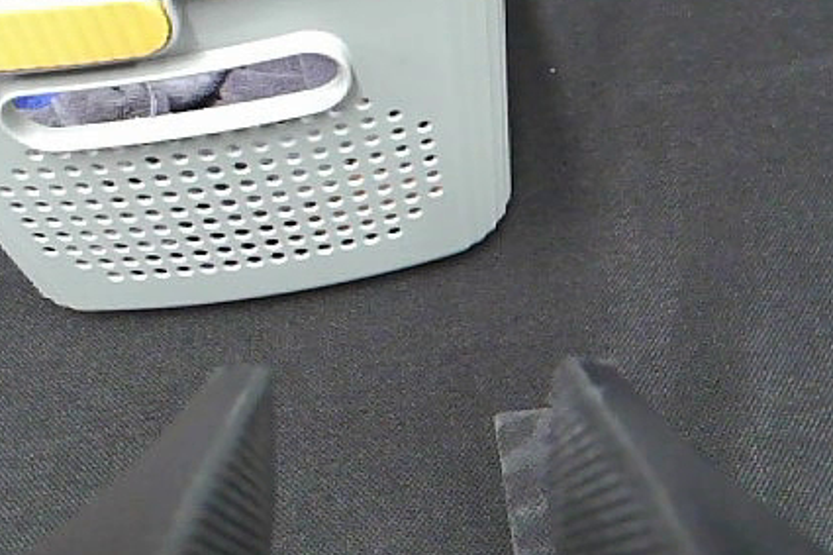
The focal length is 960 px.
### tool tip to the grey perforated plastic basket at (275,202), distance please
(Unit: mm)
about 270 millimeters

